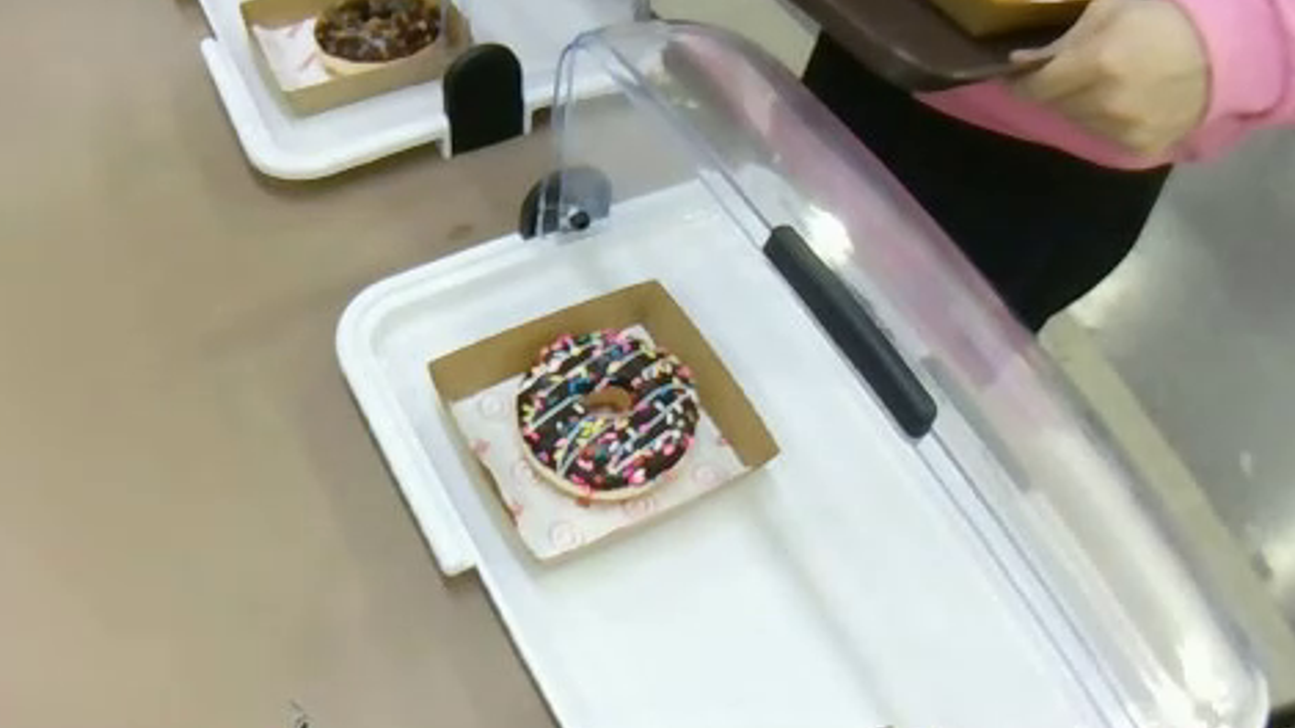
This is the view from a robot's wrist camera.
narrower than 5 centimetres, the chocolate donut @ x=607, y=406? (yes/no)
No
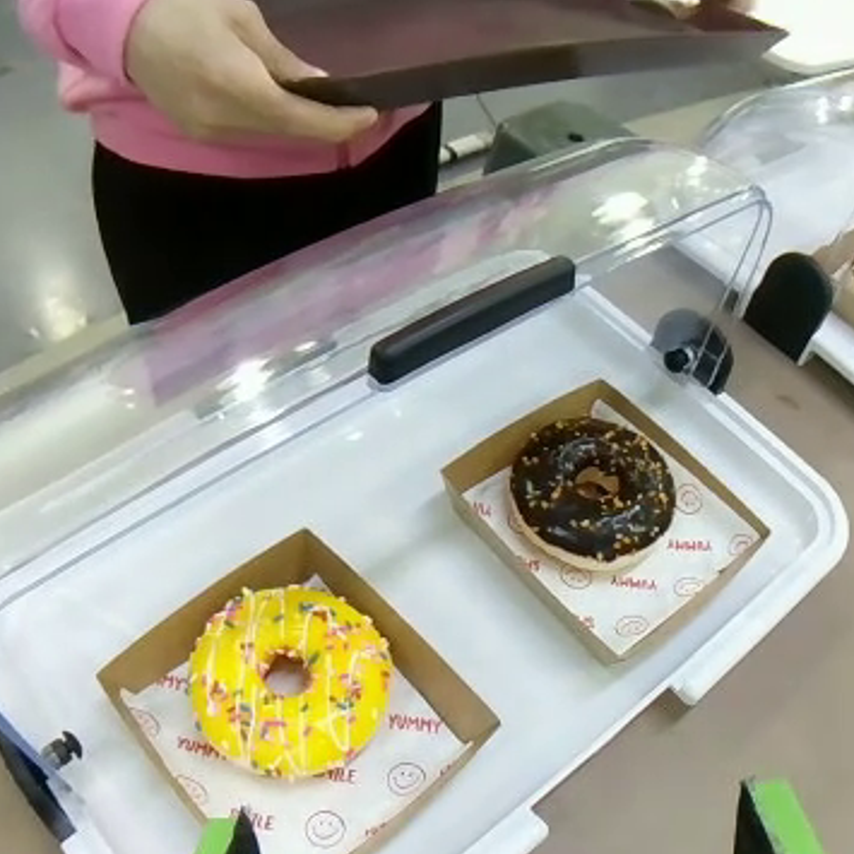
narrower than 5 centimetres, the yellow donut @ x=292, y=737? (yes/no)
No
